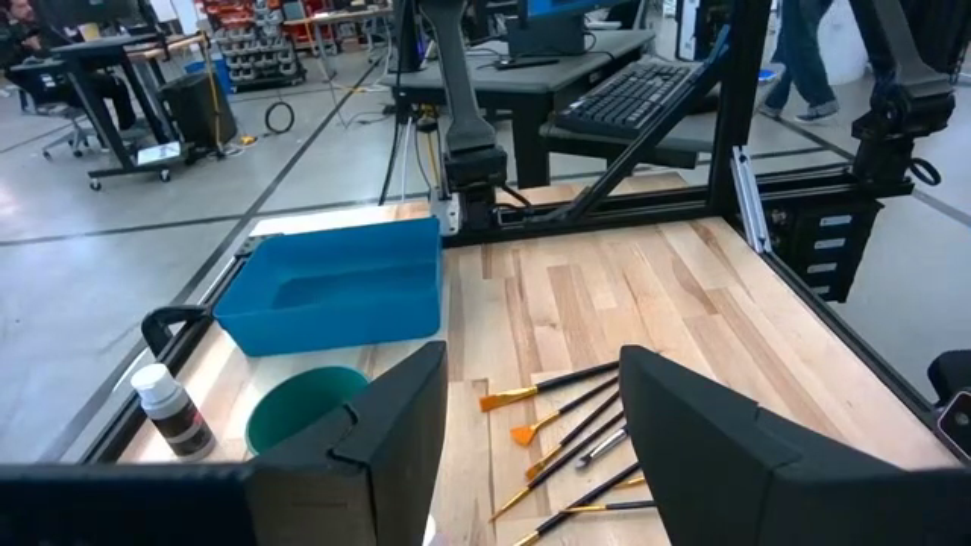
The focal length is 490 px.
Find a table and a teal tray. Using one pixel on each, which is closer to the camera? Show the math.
Table: pixel (651, 302), depth ≈ 57.6 cm
Teal tray: pixel (337, 288), depth ≈ 67.7 cm
Comparison: 57.6 < 67.7
Closer to the camera: table
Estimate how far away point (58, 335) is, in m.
2.171
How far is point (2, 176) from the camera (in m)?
4.004
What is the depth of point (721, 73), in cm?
61.2
